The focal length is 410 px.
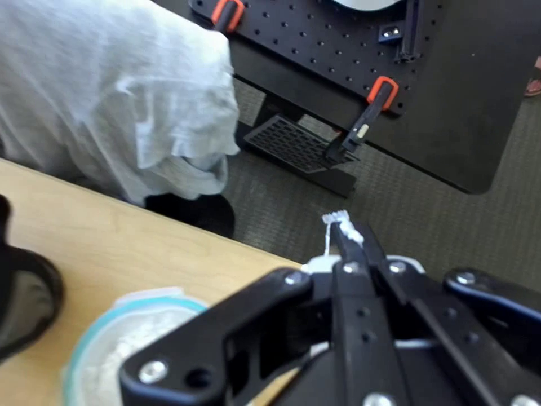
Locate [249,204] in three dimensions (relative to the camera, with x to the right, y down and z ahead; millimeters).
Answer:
(-63, 4, 1239)

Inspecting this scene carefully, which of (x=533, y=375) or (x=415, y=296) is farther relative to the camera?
(x=415, y=296)

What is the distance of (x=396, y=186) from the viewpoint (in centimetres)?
134.3

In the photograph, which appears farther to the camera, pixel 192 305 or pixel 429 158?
pixel 429 158

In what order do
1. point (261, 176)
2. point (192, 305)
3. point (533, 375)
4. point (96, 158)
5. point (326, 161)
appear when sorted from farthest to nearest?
point (261, 176)
point (326, 161)
point (96, 158)
point (192, 305)
point (533, 375)

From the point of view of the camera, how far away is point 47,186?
44.1 centimetres

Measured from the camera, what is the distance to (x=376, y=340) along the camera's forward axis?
8.8 centimetres

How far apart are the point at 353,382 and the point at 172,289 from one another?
15.94 inches

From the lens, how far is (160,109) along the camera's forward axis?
33.5 cm

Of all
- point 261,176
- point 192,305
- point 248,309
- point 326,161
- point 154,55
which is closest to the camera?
point 248,309

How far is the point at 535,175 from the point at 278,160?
3.122 ft

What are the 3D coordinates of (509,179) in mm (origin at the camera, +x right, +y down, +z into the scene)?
(828, -83, 1426)

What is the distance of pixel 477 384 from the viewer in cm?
7.5

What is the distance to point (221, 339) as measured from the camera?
0.310 feet

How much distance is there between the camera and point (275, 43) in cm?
51.1

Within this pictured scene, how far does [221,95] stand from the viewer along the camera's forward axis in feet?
1.08

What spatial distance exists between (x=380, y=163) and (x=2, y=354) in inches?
47.15

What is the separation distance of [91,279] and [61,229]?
62mm

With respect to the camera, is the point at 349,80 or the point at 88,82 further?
the point at 349,80

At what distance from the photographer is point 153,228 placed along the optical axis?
1.497 ft

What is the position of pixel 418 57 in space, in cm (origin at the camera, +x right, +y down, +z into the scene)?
(19.4, -18.9, 53.9)

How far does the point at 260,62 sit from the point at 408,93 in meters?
0.20

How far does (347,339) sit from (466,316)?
1.20 inches
